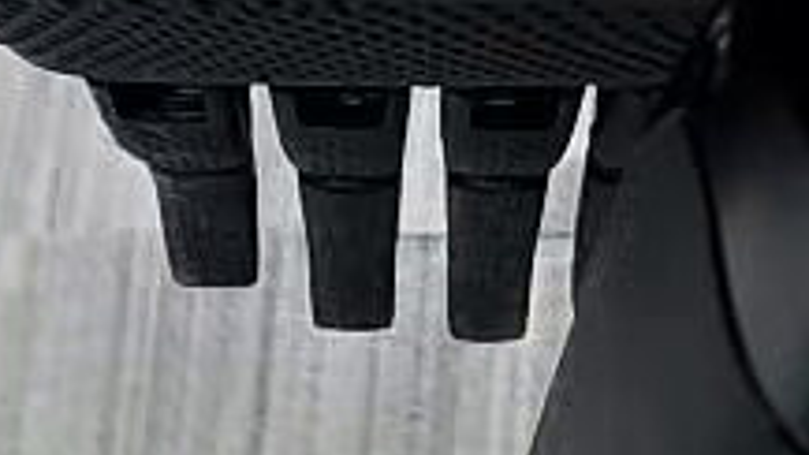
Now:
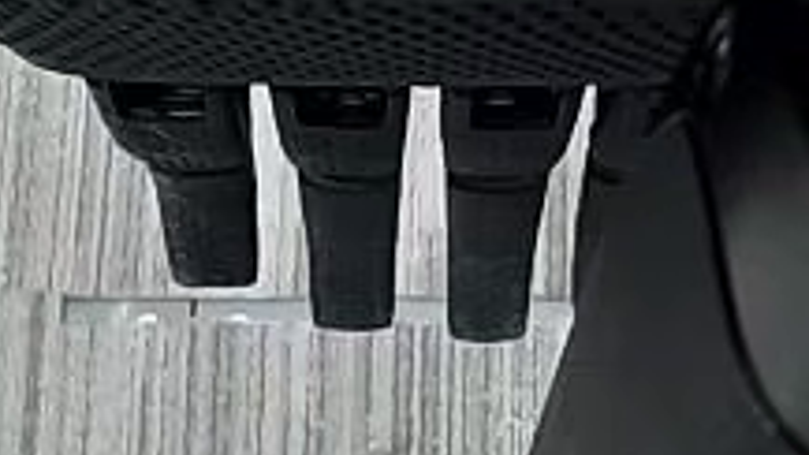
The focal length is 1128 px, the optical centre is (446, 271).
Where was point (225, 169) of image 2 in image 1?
on the gripper
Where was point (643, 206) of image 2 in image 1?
on the gripper
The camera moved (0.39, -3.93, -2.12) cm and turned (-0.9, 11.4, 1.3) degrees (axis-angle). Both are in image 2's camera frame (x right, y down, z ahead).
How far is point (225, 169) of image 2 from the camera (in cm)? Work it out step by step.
Same point in image 1: it moves with the camera, so can't triangulate
Depth by eye ≈ 13.6 cm
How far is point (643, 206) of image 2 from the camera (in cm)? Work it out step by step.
Same point in image 1: it moves with the camera, so can't triangulate
Depth by eye ≈ 6.3 cm
